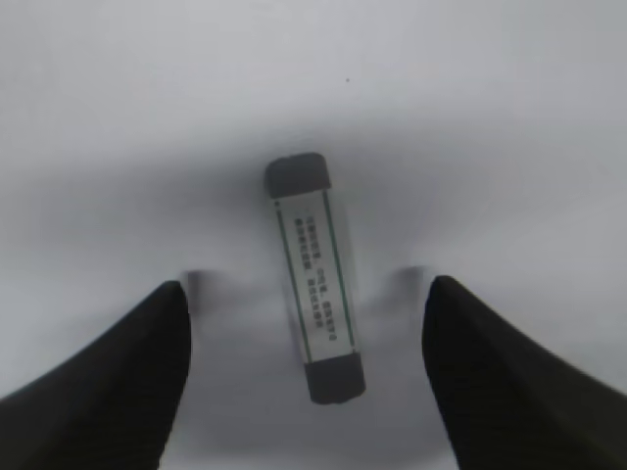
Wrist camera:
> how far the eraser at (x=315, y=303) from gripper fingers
around 5 millimeters
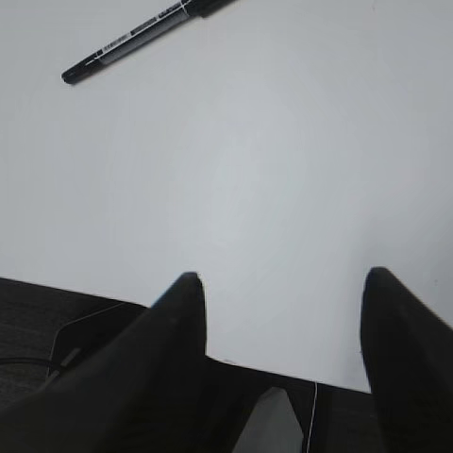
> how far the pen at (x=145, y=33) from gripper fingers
around 229 millimeters
